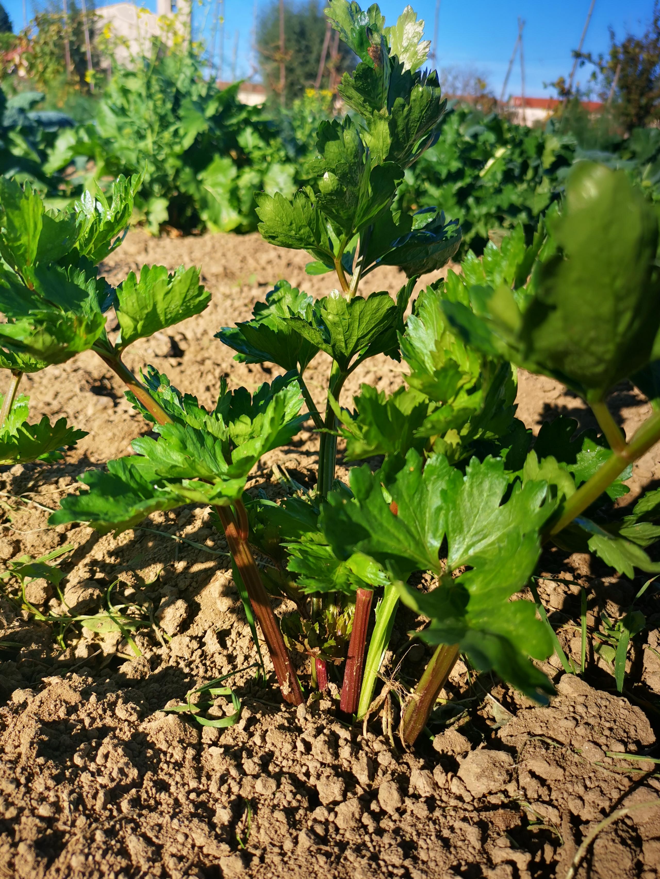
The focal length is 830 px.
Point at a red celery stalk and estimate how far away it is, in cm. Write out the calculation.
Position in the image: (237, 552)
Opposite edges: (118, 357), (300, 702)
Apparent size = √((300 - 118)² + (702 - 357)²) = 390 px
Physical size ≈ 21.4 cm
Distance = focal length × physical size / apparent size = 830 × 21.4 / 390 = 45.5 cm
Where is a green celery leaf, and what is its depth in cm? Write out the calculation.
Position in the image: (390, 527)
Opposite edges: (330, 543), (460, 478)
Apparent size = √((460 - 330)² + (543 - 478)²) = 145 px
Physical size ≈ 6.7 cm
Distance = focal length × physical size / apparent size = 830 × 6.7 / 145 = 38.4 cm
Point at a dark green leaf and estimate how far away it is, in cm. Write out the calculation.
Position in the image: (274, 331)
Opposite edges: (234, 359), (312, 303)
Apparent size = √((312 - 234)² + (359 - 303)²) = 96 px
Physical size ≈ 5.6 cm
Distance = focal length × physical size / apparent size = 830 × 5.6 / 96 = 48.4 cm
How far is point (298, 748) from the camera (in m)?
0.471
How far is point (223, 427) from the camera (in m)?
0.435
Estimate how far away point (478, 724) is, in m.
0.502
